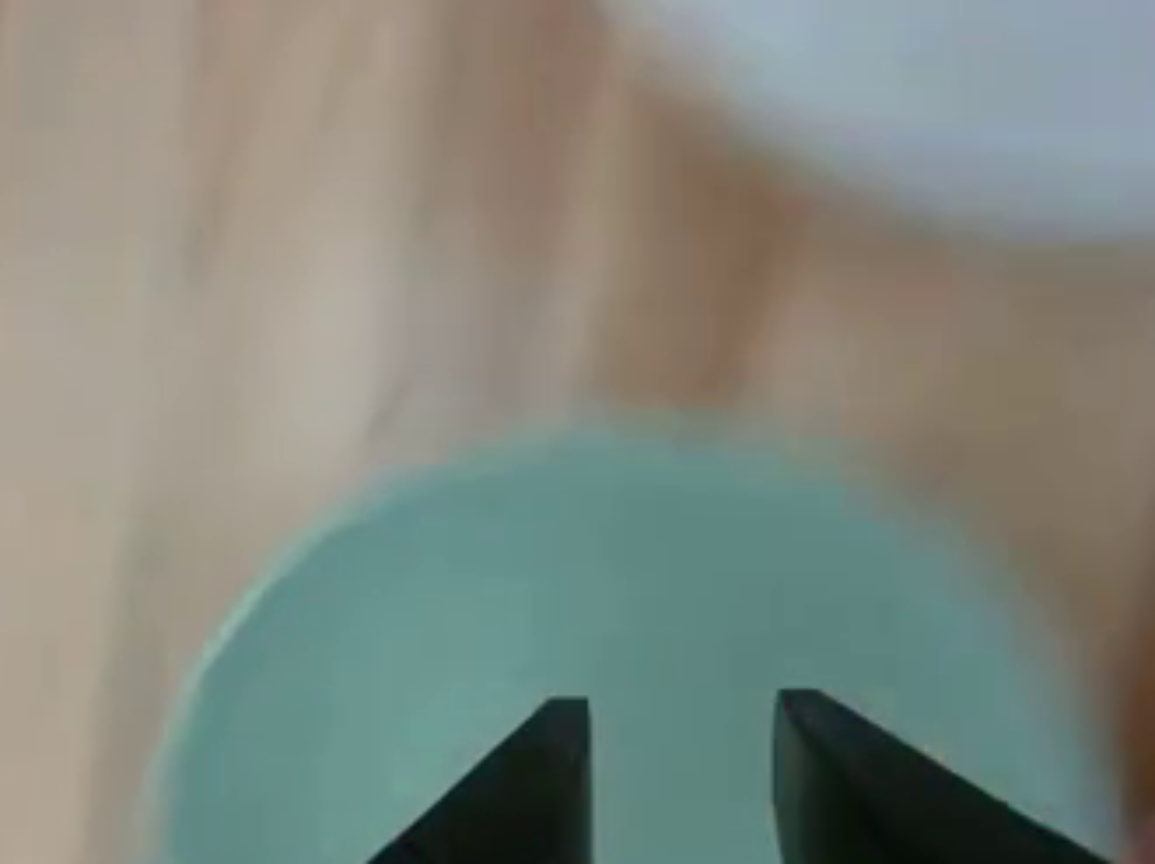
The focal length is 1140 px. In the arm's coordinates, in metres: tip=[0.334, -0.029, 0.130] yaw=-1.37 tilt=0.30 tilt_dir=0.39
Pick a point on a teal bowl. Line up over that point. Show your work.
Teal bowl: pixel (666, 571)
Where the gripper would land: (661, 627)
Error right in the image ≈ 0.001 m
Error up in the image ≈ 0.009 m
Image right, in the arm's axes = (cos(yaw), sin(yaw)) = (cos(-1.37), sin(-1.37)) = (0.199, -0.980)
Image up, in the arm's axes = (-sin(yaw), cos(yaw)) = (0.980, 0.199)
Move = error right × image right + error up × image up = 0.001 × (0.199, -0.980) + 0.009 × (0.980, 0.199) = (0.009, 0.001) m
Target = tip + move = (0.334, -0.029) + (0.009, 0.001) = (0.343, -0.028) m
Length of the move = √(0.009² + 0.001²) = 0.009 m
Lined up before the move (within 0.02 m)? 0.009 < 0.02, so yes
